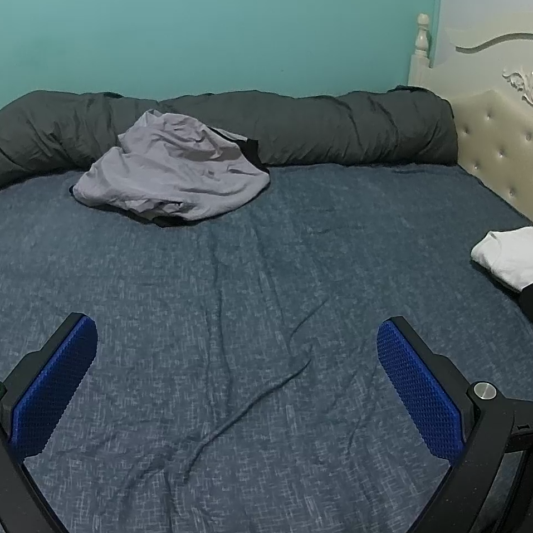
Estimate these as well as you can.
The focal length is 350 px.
After a quarter turn to the right, which edge would the crumpled lilac-grey garment at <174, 169> be closer to, the top or bottom? Answer in JSON. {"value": "top"}
Where would you grab the crumpled lilac-grey garment at <174, 169>, its right or left side, to pull it out toward the nearest side edge of the image? Answer in JSON. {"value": "left"}
